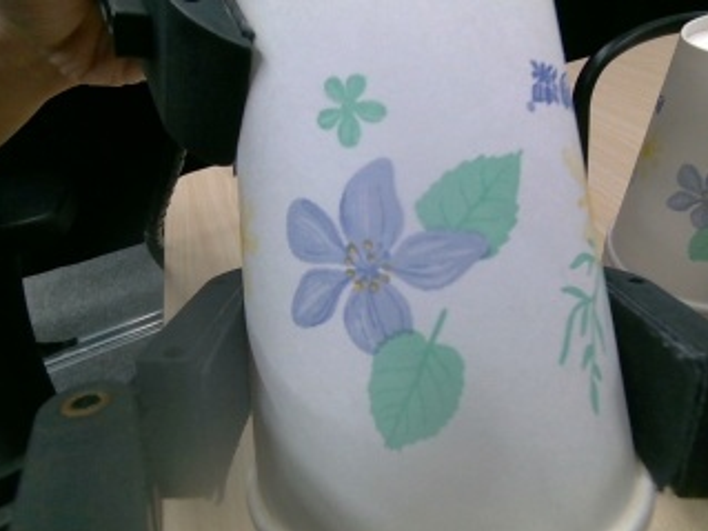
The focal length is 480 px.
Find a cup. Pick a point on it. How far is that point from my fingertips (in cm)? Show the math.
Where the fingertips would meet: at (419, 294), depth ~ 11.2 cm
Cup: at (442, 425), depth ~ 5.2 cm
Ahead = object depth - fingertip depth = 5.2 - 11.2 = -6.0 cm
Right of the fingertips ~ -0.2 cm
Down from the fingertips ~ 1.1 cm
Straight-line distance = sqrt(ahead**2 + right**2 + down**2) = sqrt((-6.0)**2 + (-0.2)**2 + 1.1**2) = 6.1 cm
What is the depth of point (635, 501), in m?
0.06
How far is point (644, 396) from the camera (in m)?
0.07
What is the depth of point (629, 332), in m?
0.07
